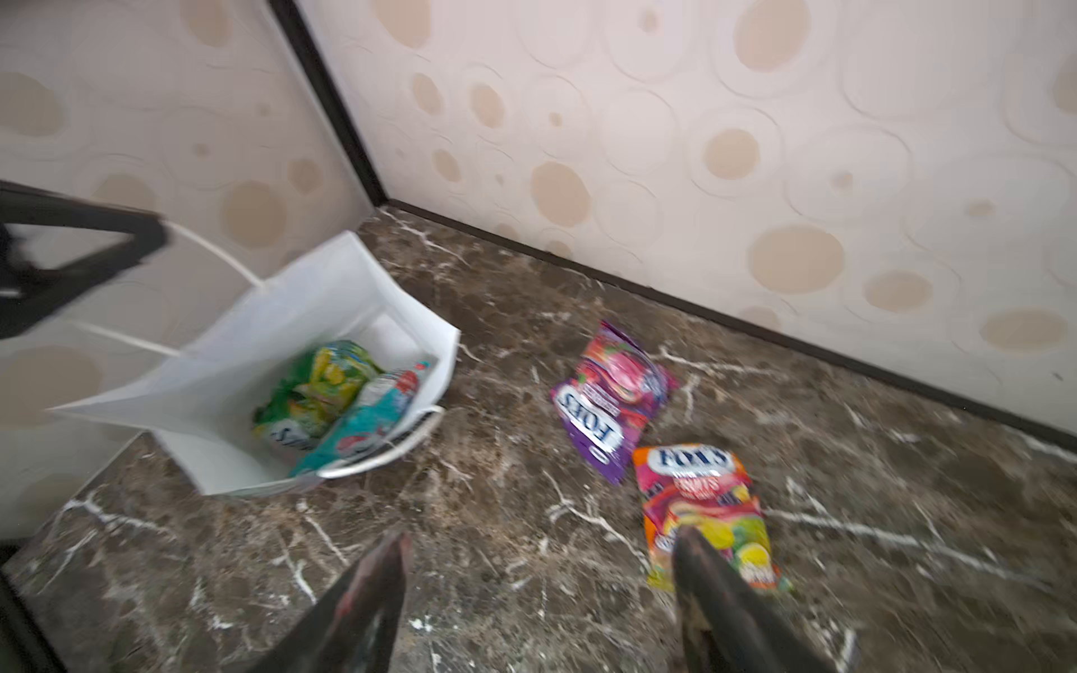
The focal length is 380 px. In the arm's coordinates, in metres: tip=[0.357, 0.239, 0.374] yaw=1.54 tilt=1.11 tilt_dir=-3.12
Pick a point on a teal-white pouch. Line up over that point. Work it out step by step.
Teal-white pouch: pixel (373, 419)
Spot straight below the gripper: (572, 616)
Offset right in the image ≈ -0.184 m
Offset up in the image ≈ 0.140 m
Image right, in the arm's axes = (cos(yaw), sin(yaw)) = (cos(1.54), sin(1.54)) = (0.031, 1.000)
Image up, in the arm's axes = (-sin(yaw), cos(yaw)) = (-1.000, 0.031)
Move = offset right · image right + offset up · image up = -0.184 · (0.031, 1.000) + 0.140 · (-1.000, 0.031) = (-0.146, -0.180) m
Target = tip + move = (0.357, 0.239) + (-0.146, -0.180) = (0.211, 0.059) m
Length of the move = √((-0.146)² + (-0.180)²) = 0.232 m
Lined up already (within 0.02 m)? 0.232 ≥ 0.02, so no
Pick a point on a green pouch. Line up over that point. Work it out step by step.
Green pouch: pixel (322, 385)
Spot straight below the gripper: (572, 616)
Offset right in the image ≈ -0.257 m
Offset up in the image ≈ 0.183 m
Image right, in the arm's axes = (cos(yaw), sin(yaw)) = (cos(1.54), sin(1.54)) = (0.031, 1.000)
Image up, in the arm's axes = (-sin(yaw), cos(yaw)) = (-1.000, 0.031)
Move = offset right · image right + offset up · image up = -0.257 · (0.031, 1.000) + 0.183 · (-1.000, 0.031) = (-0.191, -0.251) m
Target = tip + move = (0.357, 0.239) + (-0.191, -0.251) = (0.166, -0.012) m
Length of the move = √((-0.191)² + (-0.251)²) = 0.315 m
Lined up already (within 0.02 m)? 0.315 ≥ 0.02, so no
